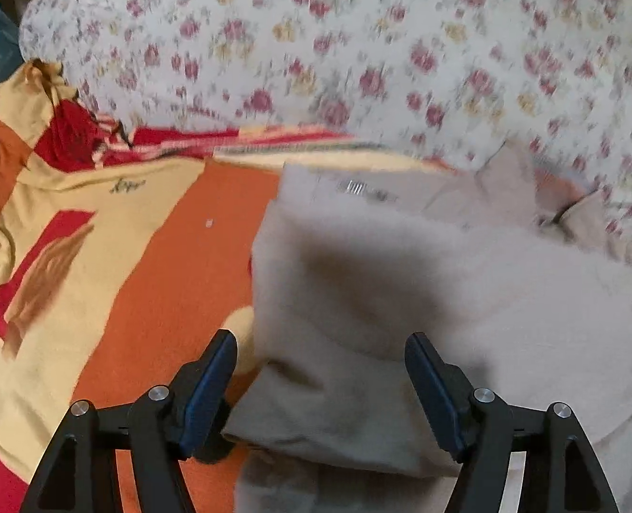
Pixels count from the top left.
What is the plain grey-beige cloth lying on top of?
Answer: The multicoloured blanket
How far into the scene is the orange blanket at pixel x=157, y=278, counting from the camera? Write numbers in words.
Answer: one hundred sixty-seven millimetres
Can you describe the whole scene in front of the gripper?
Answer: A plain greyish garment lies crumpled on a brightly coloured blanket patterned in orange, red and cream. Behind them is a white fabric with a pink and yellow floral print. Two dark gripper fingers reach in from the bottom of the view.
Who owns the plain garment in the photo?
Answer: I can't tell from the photo who owns it.
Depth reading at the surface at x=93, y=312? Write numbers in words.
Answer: one hundred forty-four millimetres
